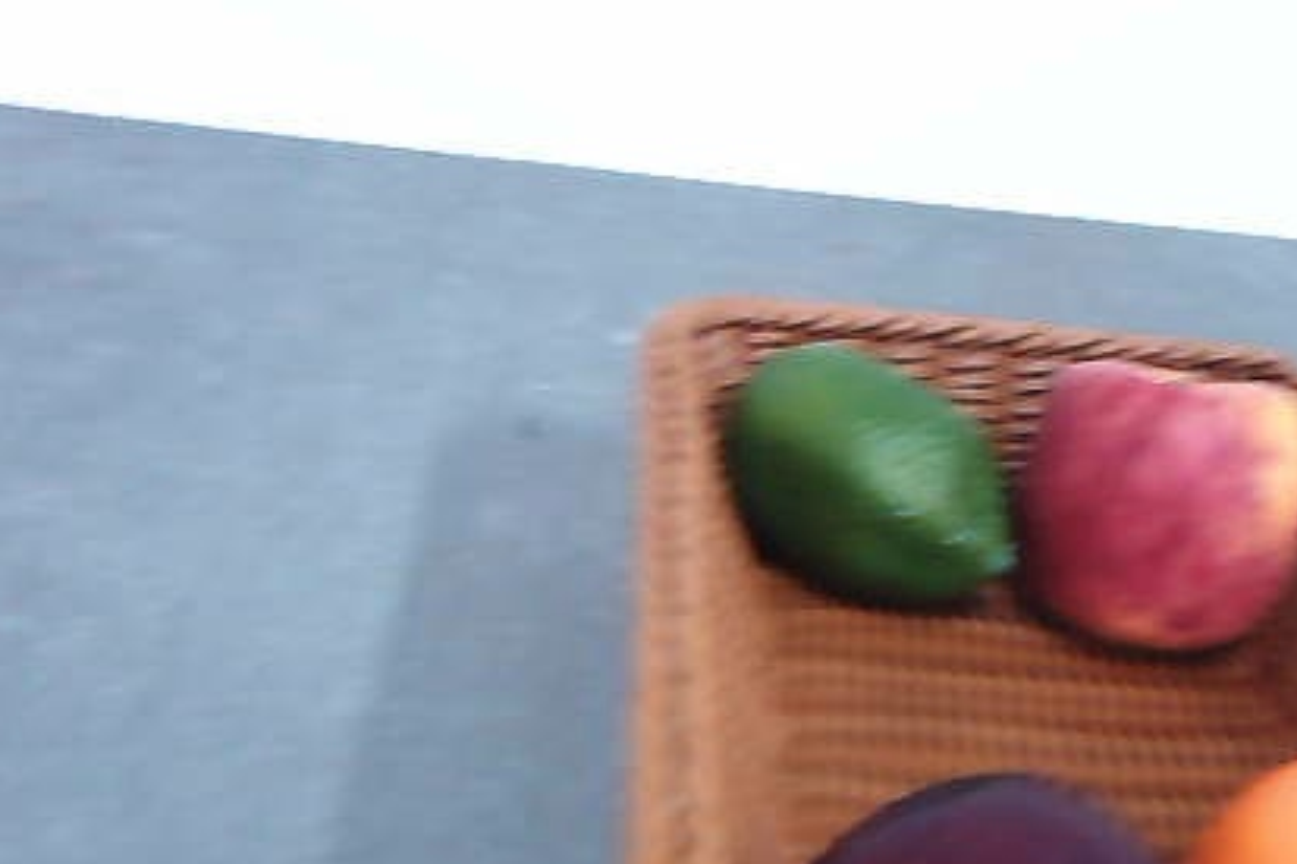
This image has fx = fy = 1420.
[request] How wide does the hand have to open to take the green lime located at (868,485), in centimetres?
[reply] 5.6cm
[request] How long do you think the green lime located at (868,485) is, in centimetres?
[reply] 8.1cm
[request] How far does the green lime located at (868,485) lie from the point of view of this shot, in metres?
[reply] 0.349m
